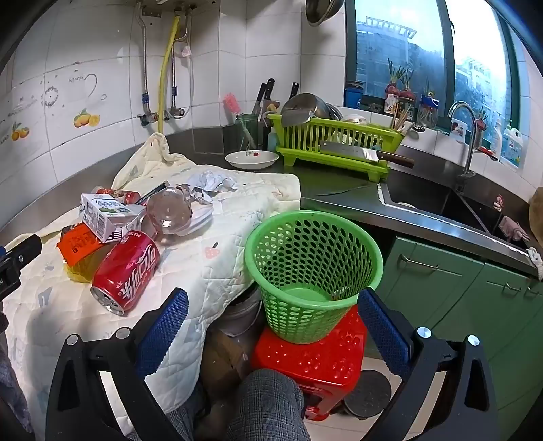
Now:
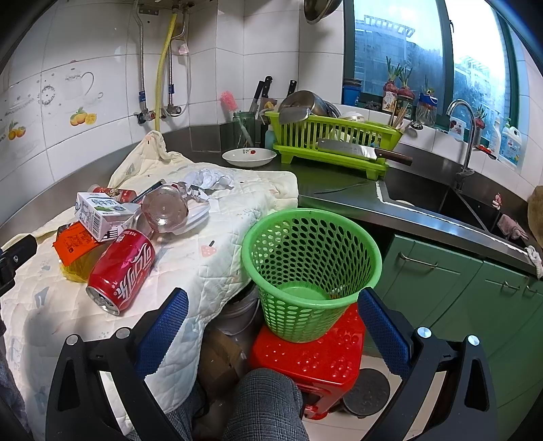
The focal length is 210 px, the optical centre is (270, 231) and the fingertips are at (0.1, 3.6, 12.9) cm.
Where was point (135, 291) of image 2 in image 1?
[139, 292]
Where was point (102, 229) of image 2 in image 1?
[106, 230]
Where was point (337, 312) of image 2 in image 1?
[339, 313]
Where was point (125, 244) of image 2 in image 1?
[129, 245]
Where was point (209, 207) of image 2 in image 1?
[212, 209]
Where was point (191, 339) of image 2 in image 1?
[194, 339]
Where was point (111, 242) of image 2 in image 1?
[116, 243]
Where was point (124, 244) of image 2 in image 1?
[128, 245]
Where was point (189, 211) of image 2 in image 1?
[192, 213]
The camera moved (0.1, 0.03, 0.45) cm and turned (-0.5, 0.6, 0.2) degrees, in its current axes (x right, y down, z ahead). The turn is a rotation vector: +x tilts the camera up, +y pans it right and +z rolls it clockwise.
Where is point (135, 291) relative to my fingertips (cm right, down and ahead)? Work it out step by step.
Match in image 1: (139, 292)
Lens distortion: too large to triangulate
Depth ≈ 22.5 cm
Right of the camera ≈ -17.8 cm
Down from the camera ≈ 8.0 cm
From the fingertips = (right, down, depth) − fingertips = (-17.8, 8.0, 22.5) − (0.1, 3.6, 12.9) = (-17.9, 4.4, 9.6) cm
Is that point where the fingertips would close? no
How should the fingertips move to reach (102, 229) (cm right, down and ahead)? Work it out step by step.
Match in image 1: (106, 230)
Lens distortion: too large to triangulate
Depth ≈ 21.9 cm
Right of the camera ≈ -23.2 cm
Down from the camera ≈ -0.2 cm
From the fingertips = (right, down, depth) − fingertips = (-23.2, -0.2, 21.9) − (0.1, 3.6, 12.9) = (-23.3, -3.8, 9.0) cm
Is that point where the fingertips would close? no
